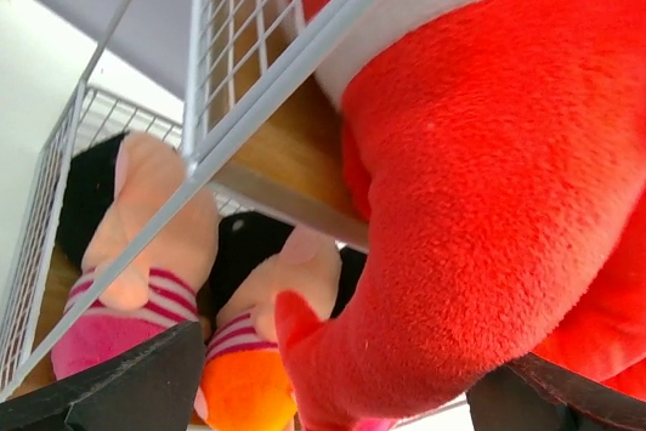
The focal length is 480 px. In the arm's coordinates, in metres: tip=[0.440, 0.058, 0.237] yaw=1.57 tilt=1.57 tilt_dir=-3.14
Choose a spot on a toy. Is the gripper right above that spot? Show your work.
Toy: at (503, 124)
Going straight down, the gripper lands at: (329, 328)
Offset right in the image ≈ -0.017 m (measured in the arm's xy plane; from this camera angle, the point appears right of the landing spot)
Offset up in the image ≈ 0.007 m
Image right, in the arm's axes = (cos(yaw), sin(yaw)) = (cos(1.57), sin(1.57)) = (0.001, 1.000)
Image up, in the arm's axes = (-sin(yaw), cos(yaw)) = (-1.000, 0.001)
Move = offset right × image right + offset up × image up = -0.017 × (0.001, 1.000) + 0.007 × (-1.000, 0.001) = (-0.007, -0.017) m
Target = tip + move = (0.440, 0.058) + (-0.007, -0.017) = (0.433, 0.041) m
Length of the move = √((-0.007)² + (-0.017)²) = 0.018 m
Lined up (within 0.02 m)? 0.018 < 0.02, so yes
